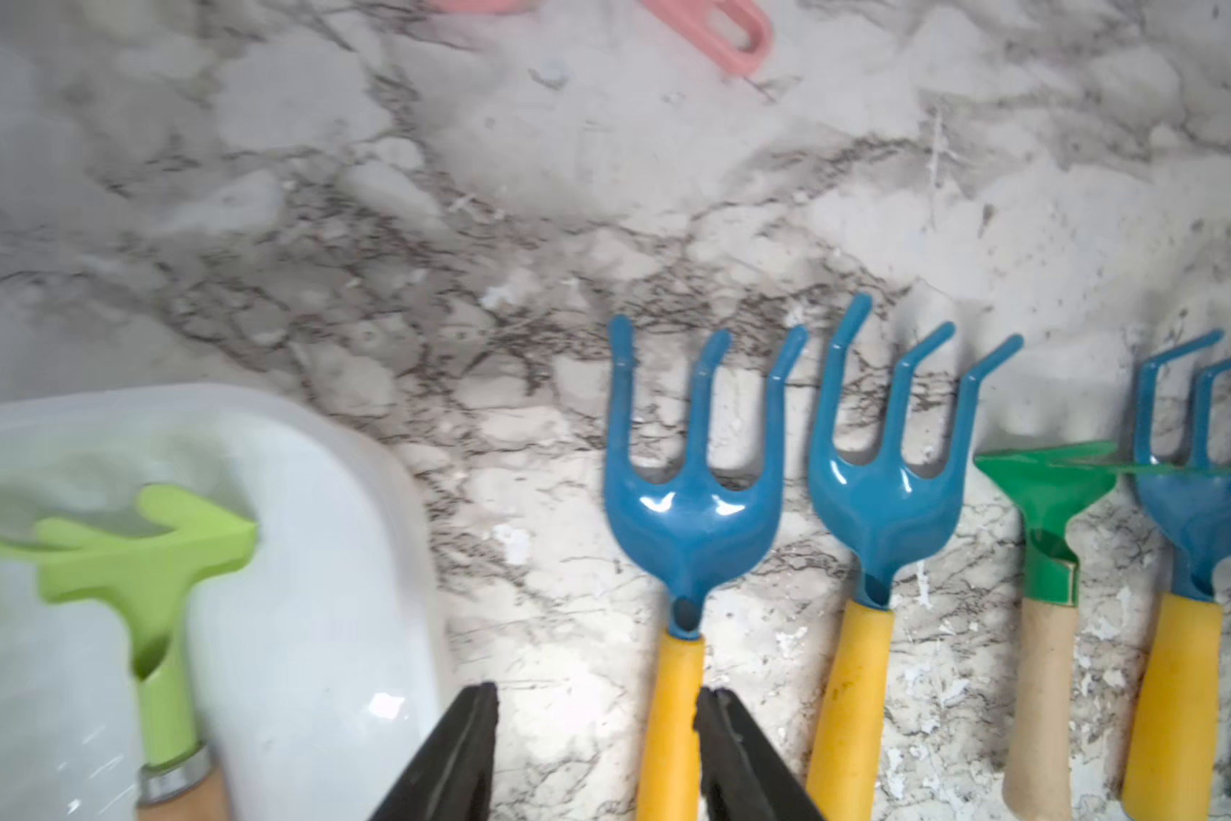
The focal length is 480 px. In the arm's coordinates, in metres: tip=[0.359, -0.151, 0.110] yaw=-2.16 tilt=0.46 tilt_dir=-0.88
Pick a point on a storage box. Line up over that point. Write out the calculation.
Storage box: pixel (331, 579)
Where the gripper would land: (557, 564)
Error right in the picture: about -0.085 m
Error up in the picture: about -0.003 m
Picture right, in the arm's axes = (cos(yaw), sin(yaw)) = (cos(-2.16), sin(-2.16)) = (-0.556, -0.831)
Picture up, in the arm's axes = (-sin(yaw), cos(yaw)) = (0.831, -0.556)
Move = error right * picture right + error up * picture up = -0.085 * (-0.556, -0.831) + (-0.003) * (0.831, -0.556) = (0.045, 0.072) m
Target = tip + move = (0.359, -0.151) + (0.045, 0.072) = (0.404, -0.079) m
Length of the move = sqrt(0.045^2 + 0.072^2) = 0.085 m
Lined up before the move (within 0.02 m)? 0.085 >= 0.02, so no
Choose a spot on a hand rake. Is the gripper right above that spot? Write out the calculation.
Hand rake: pixel (144, 551)
Where the gripper would land: (557, 564)
Error right in the picture: about -0.143 m
Error up in the picture: about 0.011 m
Picture right, in the arm's axes = (cos(yaw), sin(yaw)) = (cos(-2.16), sin(-2.16)) = (-0.556, -0.831)
Picture up, in the arm's axes = (-sin(yaw), cos(yaw)) = (0.831, -0.556)
Move = error right * picture right + error up * picture up = -0.143 * (-0.556, -0.831) + 0.011 * (0.831, -0.556) = (0.089, 0.113) m
Target = tip + move = (0.359, -0.151) + (0.089, 0.113) = (0.448, -0.038) m
Length of the move = sqrt(0.089^2 + 0.113^2) = 0.144 m
Lined up (within 0.02 m)? 0.144 >= 0.02, so no
